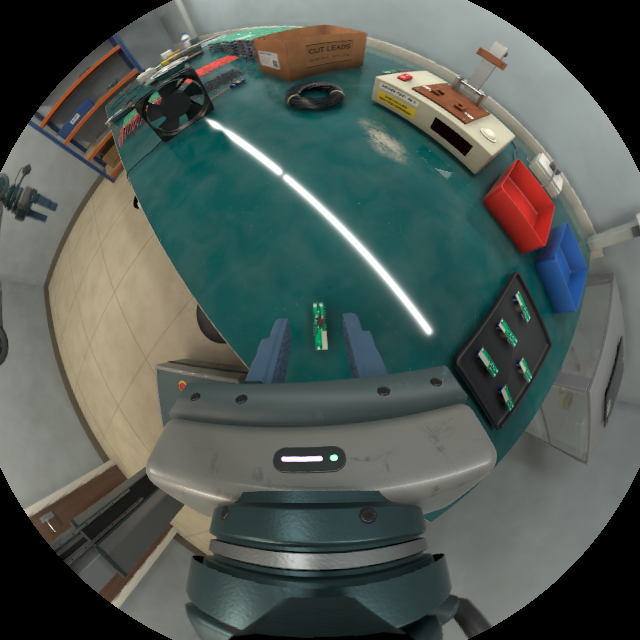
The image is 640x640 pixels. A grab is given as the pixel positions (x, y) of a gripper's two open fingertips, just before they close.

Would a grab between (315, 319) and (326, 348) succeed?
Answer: No

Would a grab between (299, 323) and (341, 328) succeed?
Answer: Yes

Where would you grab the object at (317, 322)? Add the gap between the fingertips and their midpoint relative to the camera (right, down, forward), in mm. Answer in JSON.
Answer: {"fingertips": [[303, 326], [337, 325]], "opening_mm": 34, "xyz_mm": [0, 6, 210]}

